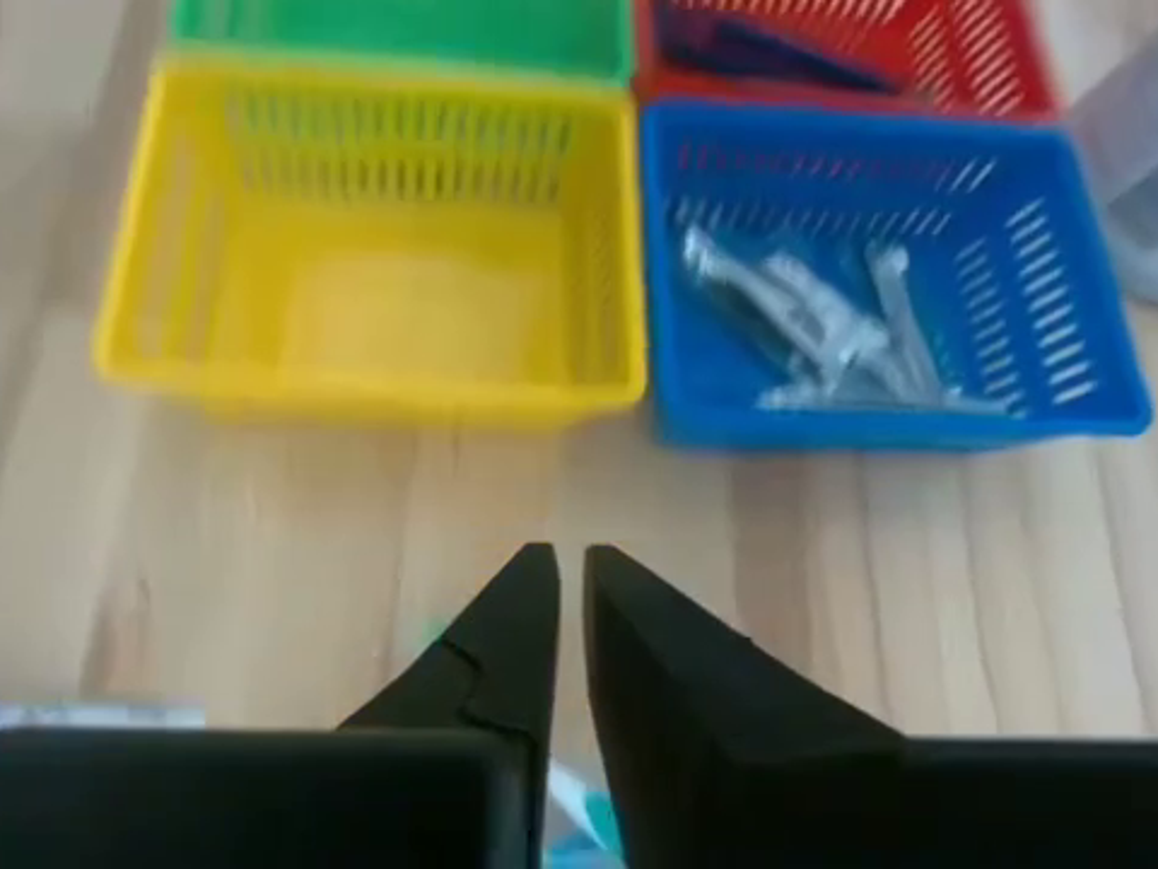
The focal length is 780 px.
The blue tray at x=961, y=189 less wide than 30 cm?
Yes.
Estimate how far the yellow tray at x=377, y=269 lies from the blue tray at x=961, y=189 in the physical scene. I need it in centimetres. Just the number.
21.9
Tell me the distance from the camera to the blue tray at x=961, y=189. I need it in centimetres. Just the number.
28.7
